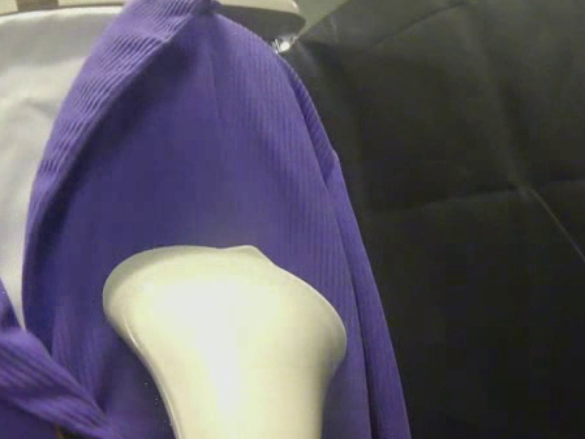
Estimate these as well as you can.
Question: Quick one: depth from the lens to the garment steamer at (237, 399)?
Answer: 10.3 cm

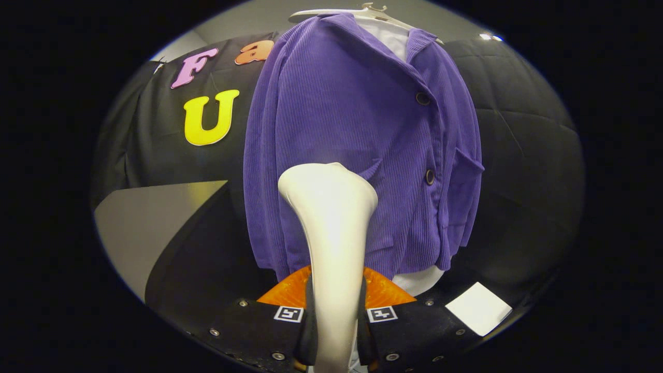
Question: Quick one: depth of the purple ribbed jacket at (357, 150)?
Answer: 18.5 cm

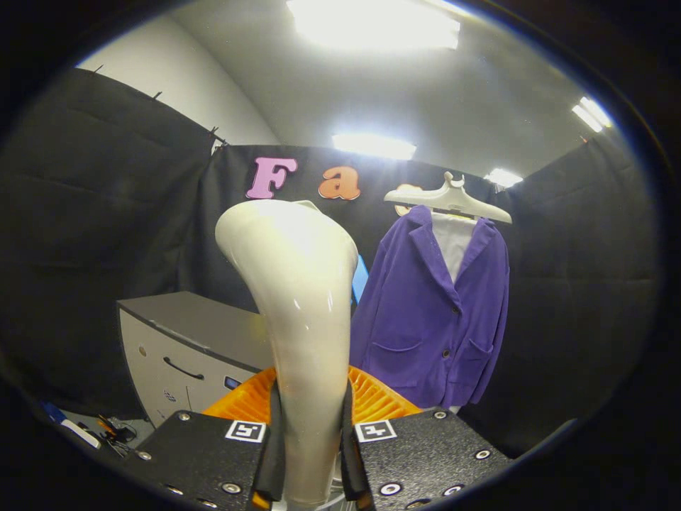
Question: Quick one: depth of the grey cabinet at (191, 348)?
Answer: 37.5 cm

